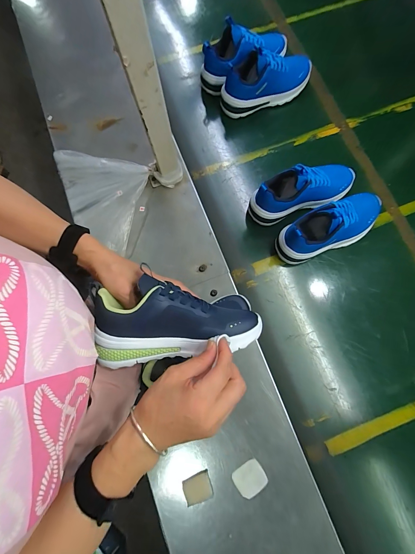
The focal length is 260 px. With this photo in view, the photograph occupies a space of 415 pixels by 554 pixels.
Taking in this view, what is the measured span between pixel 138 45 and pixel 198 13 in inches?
26.41

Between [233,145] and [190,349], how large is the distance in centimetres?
53.7

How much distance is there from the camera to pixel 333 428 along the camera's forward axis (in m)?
0.484

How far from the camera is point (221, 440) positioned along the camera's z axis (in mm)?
462

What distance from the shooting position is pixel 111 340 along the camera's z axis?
325mm

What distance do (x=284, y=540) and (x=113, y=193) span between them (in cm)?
71.5

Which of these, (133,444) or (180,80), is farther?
(180,80)

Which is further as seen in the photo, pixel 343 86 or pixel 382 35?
pixel 343 86

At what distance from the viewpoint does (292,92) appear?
63.3 cm

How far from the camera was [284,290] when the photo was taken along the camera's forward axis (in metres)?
0.542

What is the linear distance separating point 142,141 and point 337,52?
703mm

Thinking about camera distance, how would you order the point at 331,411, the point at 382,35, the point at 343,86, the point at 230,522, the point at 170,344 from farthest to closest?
the point at 343,86 > the point at 382,35 > the point at 331,411 > the point at 230,522 > the point at 170,344

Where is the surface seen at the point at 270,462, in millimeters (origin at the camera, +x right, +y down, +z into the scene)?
(109, 317, 446)

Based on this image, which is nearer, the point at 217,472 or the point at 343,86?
the point at 217,472

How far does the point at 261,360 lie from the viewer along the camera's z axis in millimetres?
492

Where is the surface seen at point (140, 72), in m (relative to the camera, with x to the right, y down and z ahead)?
(-0.086, -0.263, 0.336)

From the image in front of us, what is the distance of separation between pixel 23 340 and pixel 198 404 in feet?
0.523

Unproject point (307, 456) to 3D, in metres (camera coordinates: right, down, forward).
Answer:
(0.178, 0.318, 0.462)

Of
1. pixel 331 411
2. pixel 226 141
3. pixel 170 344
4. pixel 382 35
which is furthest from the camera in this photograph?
pixel 382 35

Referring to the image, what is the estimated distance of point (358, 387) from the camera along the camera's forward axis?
0.500m

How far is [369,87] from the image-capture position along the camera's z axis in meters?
0.875

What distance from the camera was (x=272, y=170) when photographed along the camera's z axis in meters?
0.625

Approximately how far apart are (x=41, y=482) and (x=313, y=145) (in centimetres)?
75.3
